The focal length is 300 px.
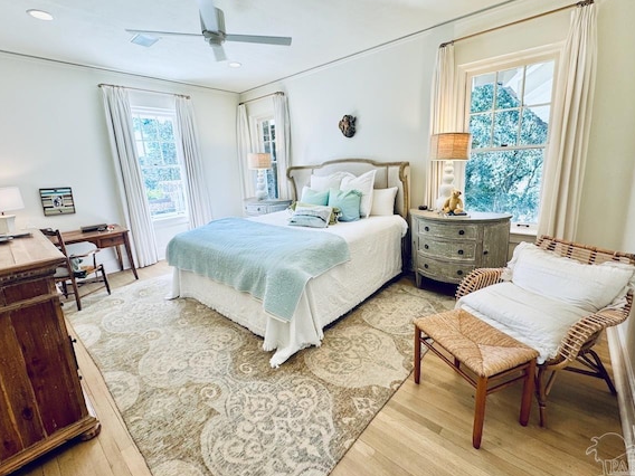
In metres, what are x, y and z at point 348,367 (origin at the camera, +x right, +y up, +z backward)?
(0.22, -0.88, -2.03)

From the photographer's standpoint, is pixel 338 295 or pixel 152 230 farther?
pixel 152 230

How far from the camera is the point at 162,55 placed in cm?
354

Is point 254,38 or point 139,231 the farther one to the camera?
point 139,231

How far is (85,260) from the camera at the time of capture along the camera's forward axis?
414 cm

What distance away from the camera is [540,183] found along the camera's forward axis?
278 centimetres

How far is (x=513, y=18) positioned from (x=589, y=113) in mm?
1100

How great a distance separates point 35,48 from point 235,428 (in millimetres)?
4272

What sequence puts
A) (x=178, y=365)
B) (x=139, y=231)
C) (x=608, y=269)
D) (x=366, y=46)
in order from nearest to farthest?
(x=608, y=269) → (x=178, y=365) → (x=366, y=46) → (x=139, y=231)

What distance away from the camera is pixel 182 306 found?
309cm

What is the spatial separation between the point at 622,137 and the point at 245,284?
3.19m

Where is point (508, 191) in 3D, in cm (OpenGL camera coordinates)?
(199, 48, -302)

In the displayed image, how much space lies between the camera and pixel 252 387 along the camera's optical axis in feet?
6.23

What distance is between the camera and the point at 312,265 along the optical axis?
2.20m

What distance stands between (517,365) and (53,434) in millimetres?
2259

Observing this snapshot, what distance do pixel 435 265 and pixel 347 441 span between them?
1943mm

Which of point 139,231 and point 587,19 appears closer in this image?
point 587,19

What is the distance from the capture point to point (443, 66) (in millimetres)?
2971

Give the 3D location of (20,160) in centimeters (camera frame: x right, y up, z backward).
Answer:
(-339, 89, -355)

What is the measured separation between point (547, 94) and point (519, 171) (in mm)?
707

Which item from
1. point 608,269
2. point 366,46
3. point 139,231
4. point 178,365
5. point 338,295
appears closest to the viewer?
point 608,269

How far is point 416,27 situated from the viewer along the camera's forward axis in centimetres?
301

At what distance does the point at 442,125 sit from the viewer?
3088 millimetres
